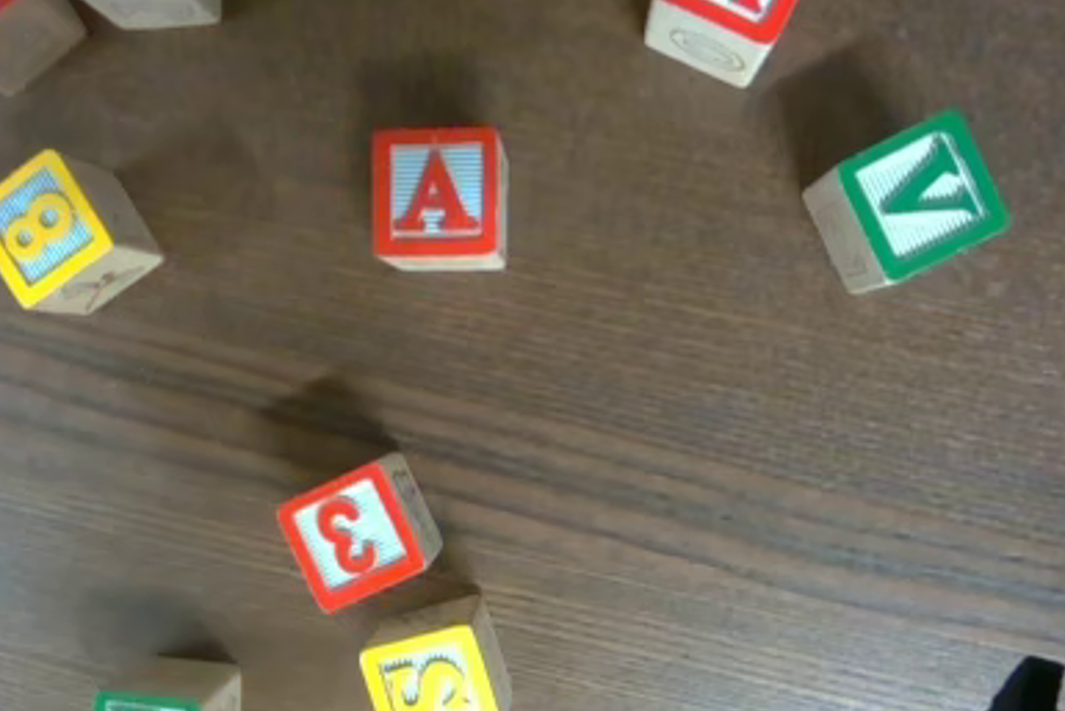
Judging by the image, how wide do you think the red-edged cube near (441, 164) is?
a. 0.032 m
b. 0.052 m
a. 0.032 m

